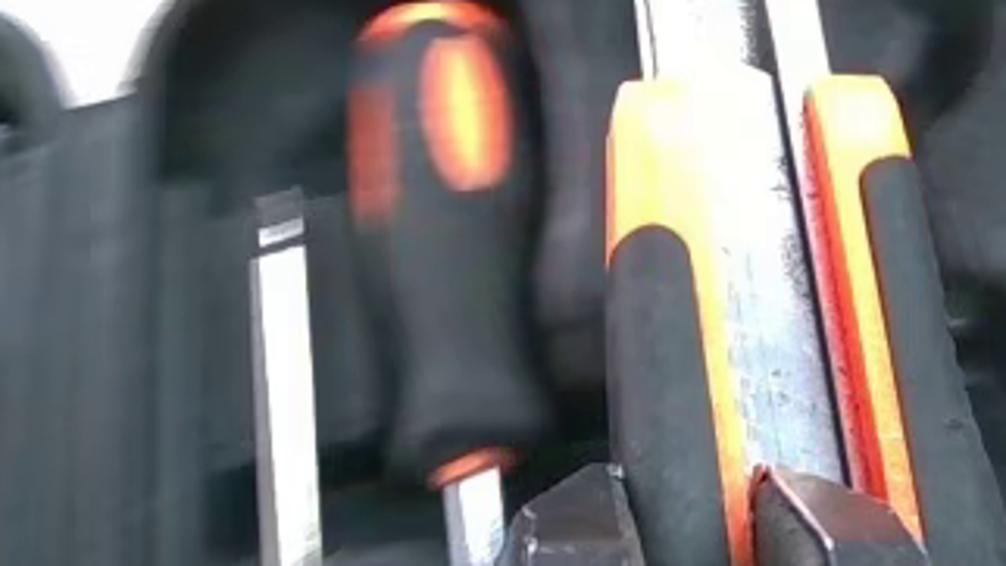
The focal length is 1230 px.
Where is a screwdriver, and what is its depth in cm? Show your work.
Location: (442, 145)
Opposite edges: (380, 308), (527, 300)
Size in pixels = sqrt((527 - 380)**2 + (308 - 300)**2) = 147 px
Actual size ~ 2.1 cm
Distance = focal length * actual size / size in pixels = 1230 * 2.1 / 147 = 17.6 cm
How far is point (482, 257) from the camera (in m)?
0.168
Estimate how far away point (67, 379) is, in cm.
16.1
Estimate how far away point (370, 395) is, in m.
0.166
